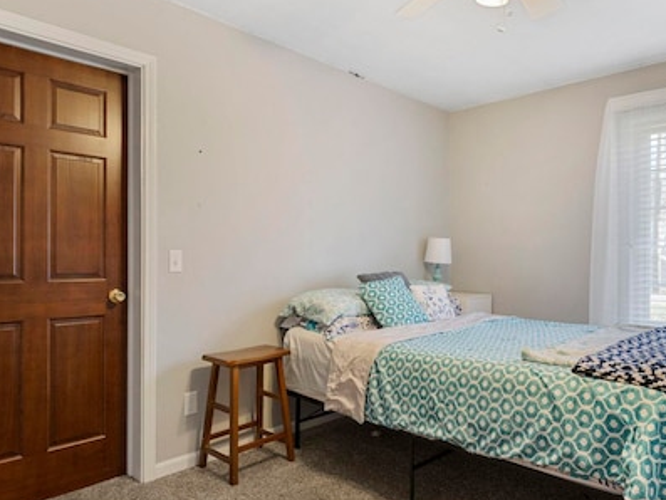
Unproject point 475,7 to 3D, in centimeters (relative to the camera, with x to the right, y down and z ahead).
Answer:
(78, -132, 266)

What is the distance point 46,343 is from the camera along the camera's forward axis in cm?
232

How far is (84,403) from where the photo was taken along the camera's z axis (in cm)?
245

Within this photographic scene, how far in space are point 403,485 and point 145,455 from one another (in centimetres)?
134

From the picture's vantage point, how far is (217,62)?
9.38 feet

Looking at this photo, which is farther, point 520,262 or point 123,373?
point 520,262

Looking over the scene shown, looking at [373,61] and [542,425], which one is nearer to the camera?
[542,425]

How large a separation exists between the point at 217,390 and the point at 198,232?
91cm

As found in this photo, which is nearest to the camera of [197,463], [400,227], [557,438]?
[557,438]

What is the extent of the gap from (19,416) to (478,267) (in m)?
3.55

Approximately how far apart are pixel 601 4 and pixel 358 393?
2.44 meters

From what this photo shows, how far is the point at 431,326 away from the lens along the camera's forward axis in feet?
9.86

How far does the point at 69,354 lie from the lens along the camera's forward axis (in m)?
2.41

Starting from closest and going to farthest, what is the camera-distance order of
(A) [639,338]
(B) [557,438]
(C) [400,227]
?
(B) [557,438]
(A) [639,338]
(C) [400,227]

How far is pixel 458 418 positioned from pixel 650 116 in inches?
107

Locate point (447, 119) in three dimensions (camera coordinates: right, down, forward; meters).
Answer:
(1.09, -1.23, 4.60)

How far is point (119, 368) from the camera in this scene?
2578 millimetres

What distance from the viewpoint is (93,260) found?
2487 millimetres

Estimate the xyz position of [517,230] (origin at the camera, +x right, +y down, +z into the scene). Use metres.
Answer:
(1.58, -0.16, 4.13)

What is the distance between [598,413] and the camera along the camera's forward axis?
164 centimetres

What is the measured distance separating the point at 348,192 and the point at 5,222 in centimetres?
216

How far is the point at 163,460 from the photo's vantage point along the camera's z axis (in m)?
2.59

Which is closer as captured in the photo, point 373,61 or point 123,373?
point 123,373
